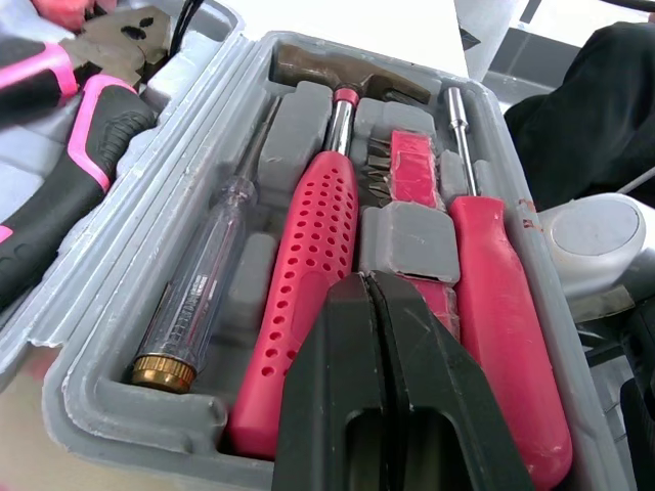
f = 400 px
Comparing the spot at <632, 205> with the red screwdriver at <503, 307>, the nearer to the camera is the red screwdriver at <503, 307>.
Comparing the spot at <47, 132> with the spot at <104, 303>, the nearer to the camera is the spot at <104, 303>.
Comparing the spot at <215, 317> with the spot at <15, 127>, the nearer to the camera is the spot at <215, 317>.
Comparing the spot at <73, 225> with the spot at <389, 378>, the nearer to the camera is the spot at <389, 378>.
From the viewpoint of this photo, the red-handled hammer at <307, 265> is 10.5 cm away.
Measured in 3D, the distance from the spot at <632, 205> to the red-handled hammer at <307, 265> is 26.3 cm.
